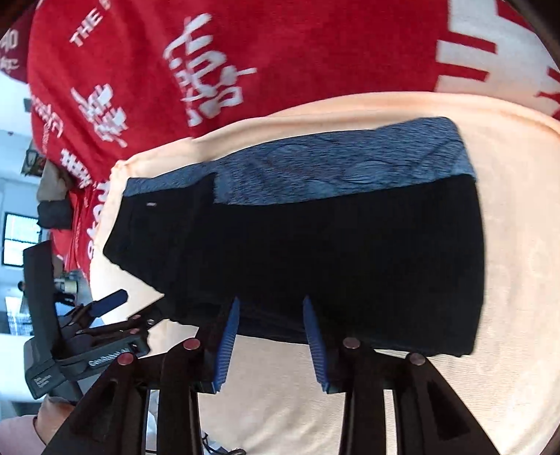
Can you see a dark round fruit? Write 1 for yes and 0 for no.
0
How far does the pants located at column 331, row 258 lie from the point of view of this shot?
~15.3 cm
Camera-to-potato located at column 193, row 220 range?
This photo doesn't show any potato.
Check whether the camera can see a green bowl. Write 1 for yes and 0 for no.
0
